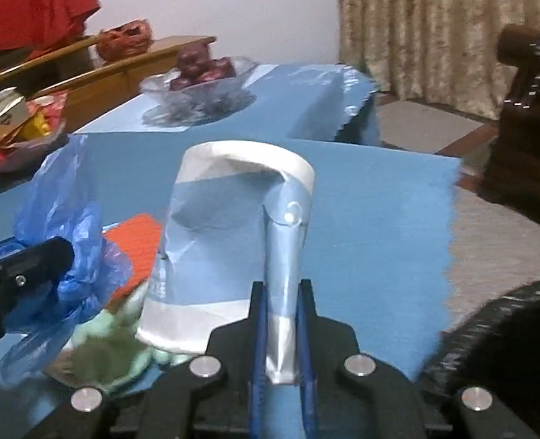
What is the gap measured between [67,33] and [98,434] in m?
1.49

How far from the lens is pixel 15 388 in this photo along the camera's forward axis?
0.870 ft

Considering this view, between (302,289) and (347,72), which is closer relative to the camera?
(302,289)

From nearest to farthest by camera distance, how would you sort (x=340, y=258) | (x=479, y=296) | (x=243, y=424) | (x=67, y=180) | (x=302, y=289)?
1. (x=243, y=424)
2. (x=302, y=289)
3. (x=67, y=180)
4. (x=340, y=258)
5. (x=479, y=296)

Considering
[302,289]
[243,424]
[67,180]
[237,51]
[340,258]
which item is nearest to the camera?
[243,424]

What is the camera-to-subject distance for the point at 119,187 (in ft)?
1.79

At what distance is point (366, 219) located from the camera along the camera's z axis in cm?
41.4

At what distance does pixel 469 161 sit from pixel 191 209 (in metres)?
1.63

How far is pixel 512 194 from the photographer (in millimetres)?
1155

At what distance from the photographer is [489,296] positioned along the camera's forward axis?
2.874ft

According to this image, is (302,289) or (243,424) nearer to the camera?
(243,424)

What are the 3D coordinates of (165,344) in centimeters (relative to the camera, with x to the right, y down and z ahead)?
(-3.9, 4.7, 13.2)

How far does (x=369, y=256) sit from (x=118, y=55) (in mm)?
1427

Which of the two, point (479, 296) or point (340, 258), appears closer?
point (340, 258)

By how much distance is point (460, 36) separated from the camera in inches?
68.95

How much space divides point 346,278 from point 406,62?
219.0cm

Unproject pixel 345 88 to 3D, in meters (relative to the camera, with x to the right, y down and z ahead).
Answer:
(0.210, -0.362, 1.000)

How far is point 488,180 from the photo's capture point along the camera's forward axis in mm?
1190

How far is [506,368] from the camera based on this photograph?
0.26 metres

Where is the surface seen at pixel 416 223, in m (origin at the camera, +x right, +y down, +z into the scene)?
(0.161, 0.005, 0.397)

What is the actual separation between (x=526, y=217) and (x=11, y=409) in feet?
4.68

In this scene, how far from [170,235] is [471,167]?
5.244ft

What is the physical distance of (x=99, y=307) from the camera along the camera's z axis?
7.78 inches
